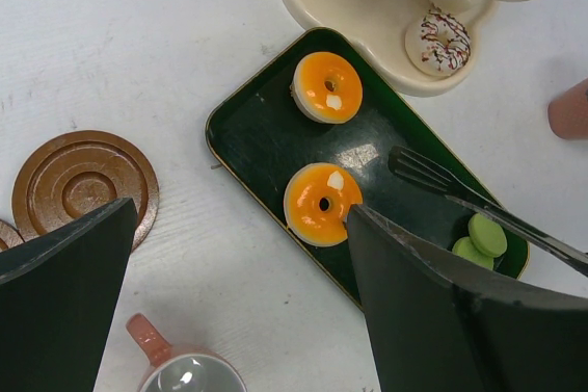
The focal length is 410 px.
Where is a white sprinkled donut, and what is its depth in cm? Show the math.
Pixel: (436, 38)
Opposite edges: (421, 19), (456, 71)
Apparent size = sqrt((456 - 421)^2 + (71 - 19)^2) = 63 px
Real size: about 6.5 cm
Distance = focal length * real size / apparent size = 410 * 6.5 / 63 = 42.3 cm
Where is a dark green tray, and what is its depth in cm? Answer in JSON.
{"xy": [261, 137], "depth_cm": 37.6}
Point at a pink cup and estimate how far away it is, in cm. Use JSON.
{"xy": [185, 376], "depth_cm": 28.9}
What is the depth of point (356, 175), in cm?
39.3
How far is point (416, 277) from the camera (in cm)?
8.6
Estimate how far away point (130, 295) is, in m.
0.319
